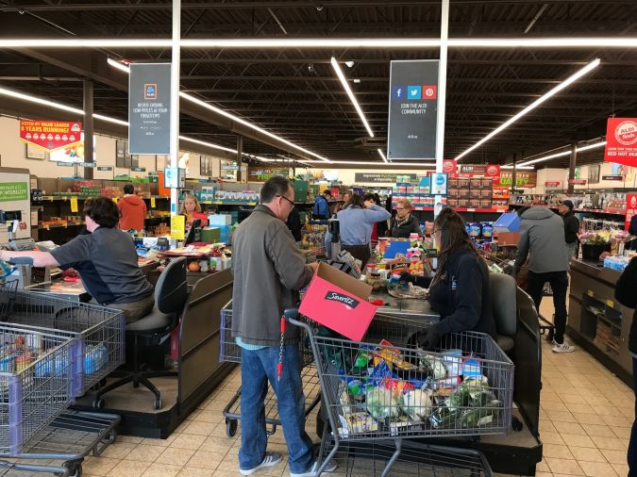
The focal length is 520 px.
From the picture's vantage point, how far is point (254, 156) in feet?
128

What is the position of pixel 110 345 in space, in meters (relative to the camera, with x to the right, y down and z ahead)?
(-1.45, 0.75, 3.59)

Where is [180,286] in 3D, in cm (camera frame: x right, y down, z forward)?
(-105, 36, 391)

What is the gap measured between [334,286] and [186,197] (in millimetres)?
6426

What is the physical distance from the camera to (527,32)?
10.2 meters

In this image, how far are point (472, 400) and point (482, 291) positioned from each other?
840 mm

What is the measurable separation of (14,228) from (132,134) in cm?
193

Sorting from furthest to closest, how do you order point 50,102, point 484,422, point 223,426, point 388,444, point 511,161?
point 511,161 > point 50,102 > point 223,426 > point 388,444 > point 484,422

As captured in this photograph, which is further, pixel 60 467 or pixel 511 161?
pixel 511 161

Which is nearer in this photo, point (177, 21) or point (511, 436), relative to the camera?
point (511, 436)

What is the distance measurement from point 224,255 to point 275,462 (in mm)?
2248

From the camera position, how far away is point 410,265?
16.5ft

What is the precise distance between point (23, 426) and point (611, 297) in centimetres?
537

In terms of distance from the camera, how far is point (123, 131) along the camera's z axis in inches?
975

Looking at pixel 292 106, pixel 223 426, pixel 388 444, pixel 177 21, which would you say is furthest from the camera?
pixel 292 106

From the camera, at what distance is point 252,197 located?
11438 millimetres

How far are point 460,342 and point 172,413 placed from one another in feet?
6.98

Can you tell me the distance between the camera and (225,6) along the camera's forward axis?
8430 millimetres

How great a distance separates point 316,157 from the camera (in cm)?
4256

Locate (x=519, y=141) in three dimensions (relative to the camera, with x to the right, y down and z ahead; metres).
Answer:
(10.83, -5.21, 27.78)

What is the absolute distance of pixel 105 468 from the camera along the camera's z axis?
3.27m

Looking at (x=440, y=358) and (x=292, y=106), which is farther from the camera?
(x=292, y=106)

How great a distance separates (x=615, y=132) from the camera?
11367 millimetres
